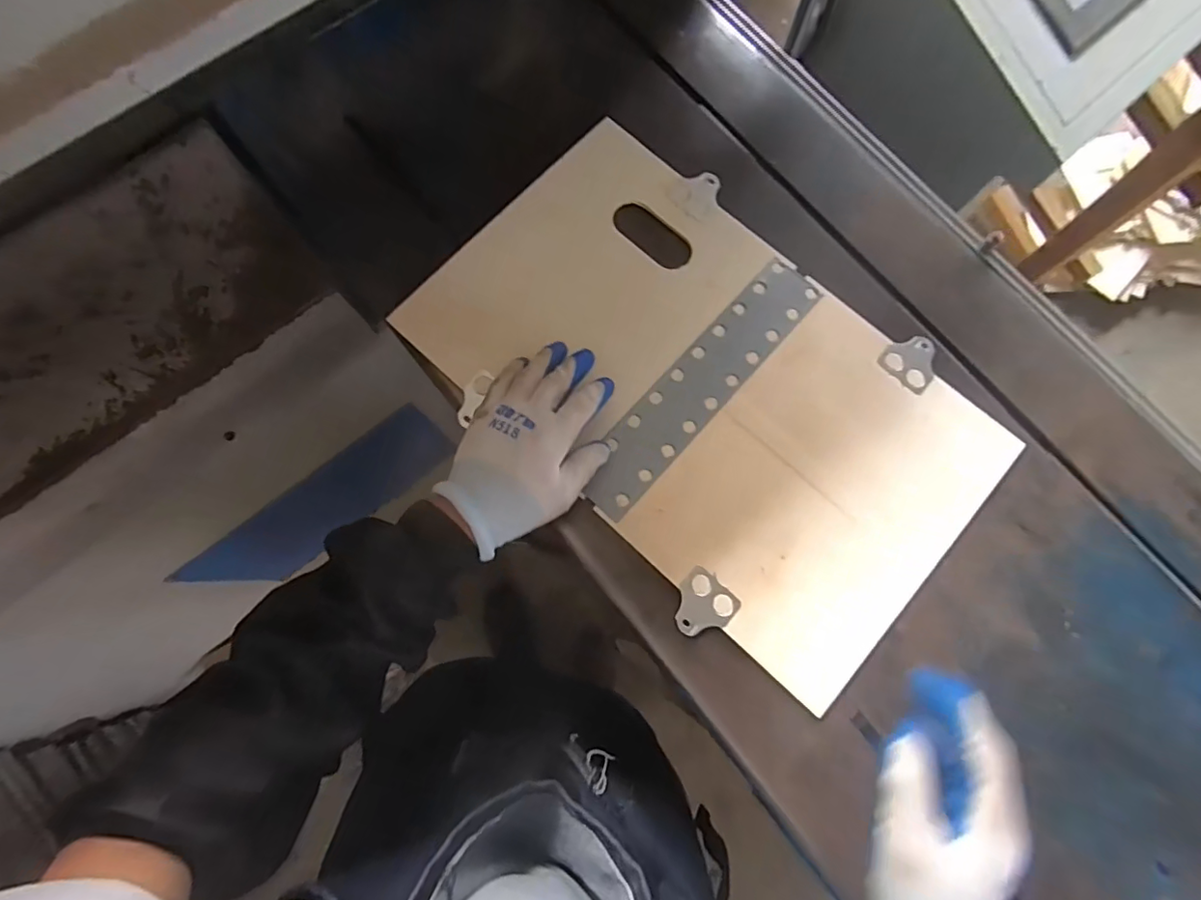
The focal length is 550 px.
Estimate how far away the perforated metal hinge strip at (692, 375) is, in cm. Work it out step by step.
Edge pixels: (798, 273), (592, 501)
Real span ≈ 28.3 cm
Apparent span = √((798 − 592)² + (501 − 273)²) = 307 px
Distance from the camera = focal length × real span ÷ apparent span = 550 × 28.3 ÷ 307 = 50.7 cm
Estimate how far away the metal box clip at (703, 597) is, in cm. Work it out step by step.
Edge pixels: (724, 586), (680, 631)
Real span ≈ 5.3 cm
Apparent span = √((724 − 680)² + (631 − 586)²) = 63 px
Distance from the camera = focal length × real span ÷ apparent span = 550 × 5.3 ÷ 63 = 46.3 cm
